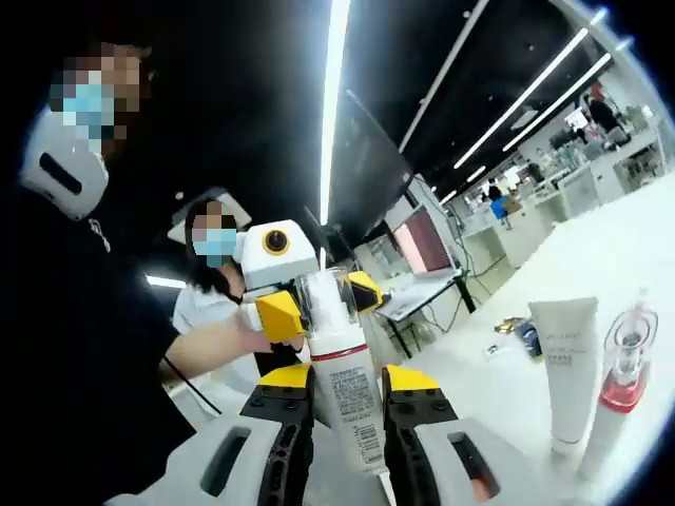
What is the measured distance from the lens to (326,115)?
74.36 inches

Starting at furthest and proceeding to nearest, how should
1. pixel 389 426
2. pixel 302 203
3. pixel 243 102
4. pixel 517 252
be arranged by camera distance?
pixel 302 203 → pixel 517 252 → pixel 243 102 → pixel 389 426

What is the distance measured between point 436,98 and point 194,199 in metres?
3.710

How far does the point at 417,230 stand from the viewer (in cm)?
77.3

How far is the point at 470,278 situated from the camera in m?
3.471

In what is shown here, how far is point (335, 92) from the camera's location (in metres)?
1.615

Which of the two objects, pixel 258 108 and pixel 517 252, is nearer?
pixel 258 108

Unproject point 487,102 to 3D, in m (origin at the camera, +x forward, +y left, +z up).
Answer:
(2.751, -2.547, 2.999)

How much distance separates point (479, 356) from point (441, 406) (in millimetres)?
419

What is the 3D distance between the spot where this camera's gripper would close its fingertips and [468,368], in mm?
366

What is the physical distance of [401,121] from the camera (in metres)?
2.918

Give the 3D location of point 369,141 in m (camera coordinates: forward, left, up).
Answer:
(0.609, -0.056, 0.372)

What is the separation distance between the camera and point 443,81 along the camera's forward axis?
7.161ft

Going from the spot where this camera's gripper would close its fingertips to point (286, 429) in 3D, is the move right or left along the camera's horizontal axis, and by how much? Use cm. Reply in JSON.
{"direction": "left", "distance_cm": 3.1}

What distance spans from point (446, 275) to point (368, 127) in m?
0.521

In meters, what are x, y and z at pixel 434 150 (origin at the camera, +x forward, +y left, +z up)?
(4.078, -1.757, 2.405)

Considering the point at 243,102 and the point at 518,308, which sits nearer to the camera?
the point at 518,308

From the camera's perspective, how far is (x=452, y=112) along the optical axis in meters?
2.941

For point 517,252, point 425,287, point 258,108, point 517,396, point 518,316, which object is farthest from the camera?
point 517,252

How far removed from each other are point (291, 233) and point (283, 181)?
3.103m

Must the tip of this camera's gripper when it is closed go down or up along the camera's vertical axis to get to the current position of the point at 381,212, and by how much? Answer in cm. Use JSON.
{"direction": "up", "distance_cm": 24.4}

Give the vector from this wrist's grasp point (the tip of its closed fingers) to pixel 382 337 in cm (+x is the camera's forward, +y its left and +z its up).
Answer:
(165.7, -24.8, -57.3)

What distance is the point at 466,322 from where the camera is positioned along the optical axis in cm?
58.5

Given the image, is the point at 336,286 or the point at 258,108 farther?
the point at 258,108

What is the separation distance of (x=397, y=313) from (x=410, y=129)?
11.512ft

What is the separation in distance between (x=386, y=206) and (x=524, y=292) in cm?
52.9

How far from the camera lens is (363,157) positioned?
712 mm
